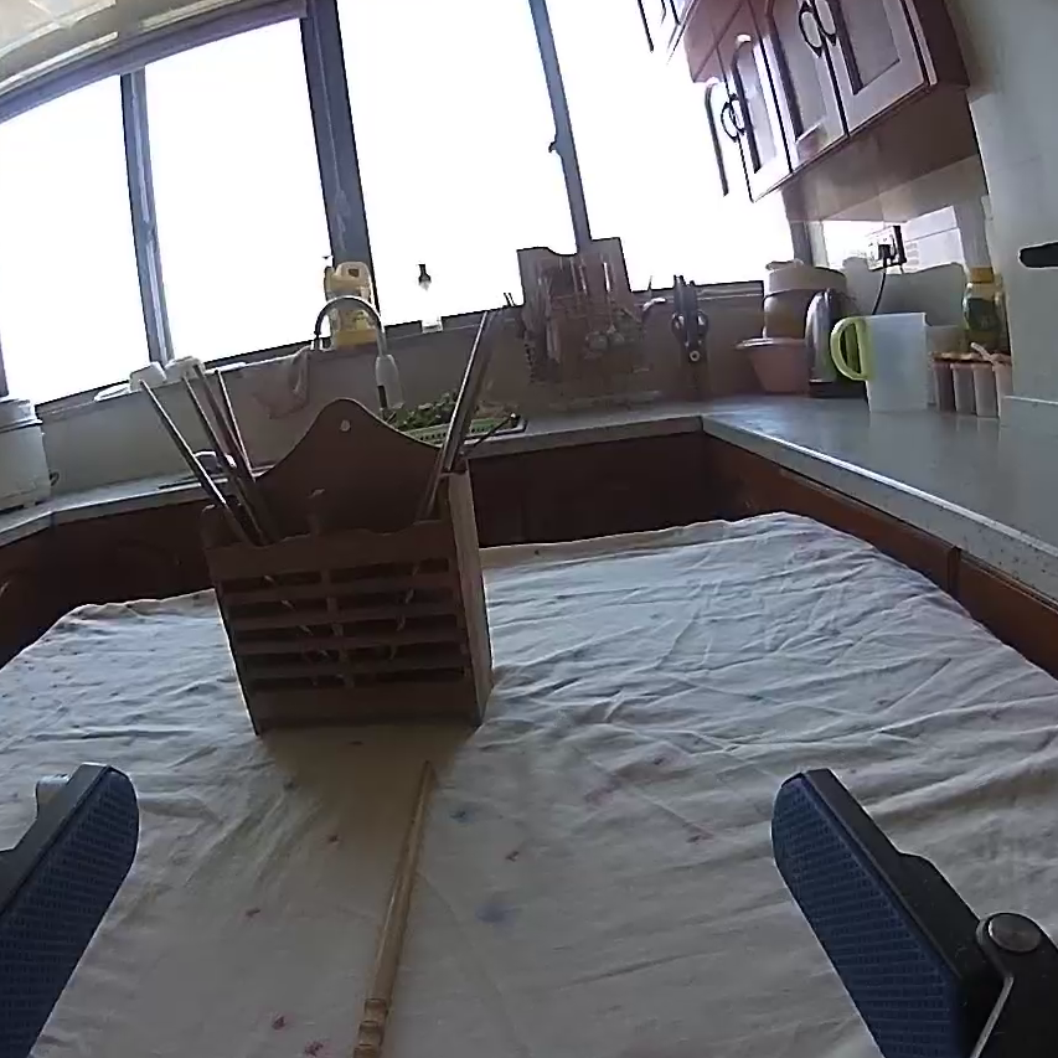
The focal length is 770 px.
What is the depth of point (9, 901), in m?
0.072
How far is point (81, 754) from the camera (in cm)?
43.1
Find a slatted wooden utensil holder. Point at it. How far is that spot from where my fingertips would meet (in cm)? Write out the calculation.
Where the fingertips would meet: at (456, 759), depth ≈ 12.9 cm
Slatted wooden utensil holder: at (355, 618), depth ≈ 41.4 cm
Forward = object depth - fingertip depth = 41.4 - 12.9 = 28.5 cm
Right of the fingertips ≈ -5.3 cm
Down from the fingertips ≈ 0.1 cm
Total distance = √(forward² + right² + down²) = √(28.5² + (-5.3)² + 0.1²) = 29.0 cm
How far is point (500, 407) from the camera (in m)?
1.813
